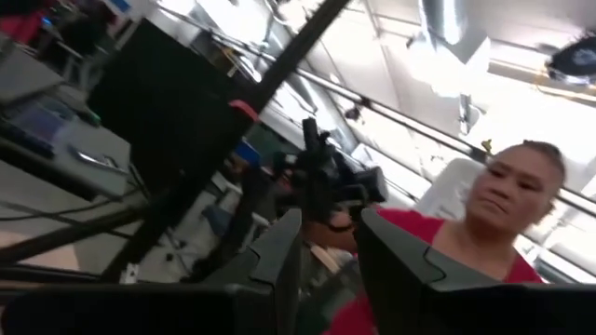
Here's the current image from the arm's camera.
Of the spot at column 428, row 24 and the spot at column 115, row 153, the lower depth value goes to the spot at column 115, row 153.
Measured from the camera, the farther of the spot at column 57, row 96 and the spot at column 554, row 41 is the spot at column 554, row 41.
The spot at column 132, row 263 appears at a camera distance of 1.8 feet.
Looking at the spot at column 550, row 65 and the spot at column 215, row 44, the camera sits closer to the spot at column 550, row 65.
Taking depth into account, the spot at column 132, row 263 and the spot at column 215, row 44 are 14.9 feet apart.
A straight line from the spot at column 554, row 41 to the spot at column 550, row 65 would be 0.5 feet long.
